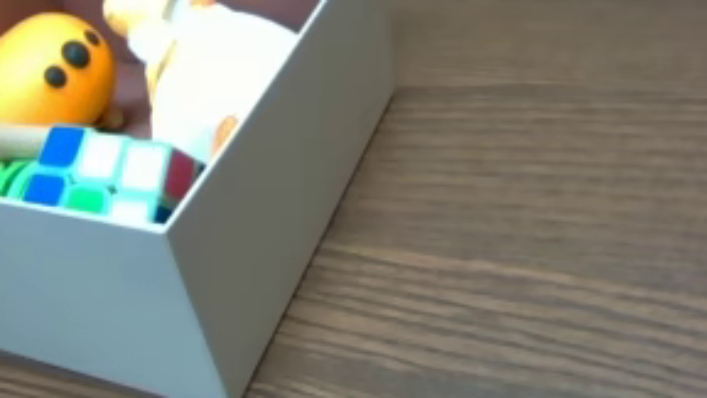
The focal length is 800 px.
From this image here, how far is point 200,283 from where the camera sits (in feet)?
0.754

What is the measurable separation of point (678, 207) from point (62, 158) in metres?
0.235

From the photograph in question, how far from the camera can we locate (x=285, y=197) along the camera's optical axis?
28.1 centimetres

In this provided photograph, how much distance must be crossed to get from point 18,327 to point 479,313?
0.542 feet

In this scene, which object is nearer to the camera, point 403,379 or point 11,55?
point 403,379

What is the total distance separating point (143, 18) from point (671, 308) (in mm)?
247

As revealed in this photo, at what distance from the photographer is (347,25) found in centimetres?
31.4

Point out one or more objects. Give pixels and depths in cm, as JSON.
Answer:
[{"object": "container", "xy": [268, 212], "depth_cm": 26.9}]

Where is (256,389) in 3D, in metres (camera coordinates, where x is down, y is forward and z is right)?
(0.066, 0.279, -0.034)

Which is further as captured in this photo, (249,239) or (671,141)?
(671,141)

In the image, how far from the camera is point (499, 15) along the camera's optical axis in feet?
1.444

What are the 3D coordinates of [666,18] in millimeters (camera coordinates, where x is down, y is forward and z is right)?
(-94, 422, 163)

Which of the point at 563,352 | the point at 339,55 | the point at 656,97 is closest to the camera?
the point at 563,352

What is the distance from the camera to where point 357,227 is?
0.332 metres

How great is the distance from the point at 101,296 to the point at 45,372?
73 mm

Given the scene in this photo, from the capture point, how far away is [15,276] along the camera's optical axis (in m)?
0.250

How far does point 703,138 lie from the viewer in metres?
0.350

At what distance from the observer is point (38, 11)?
0.405m
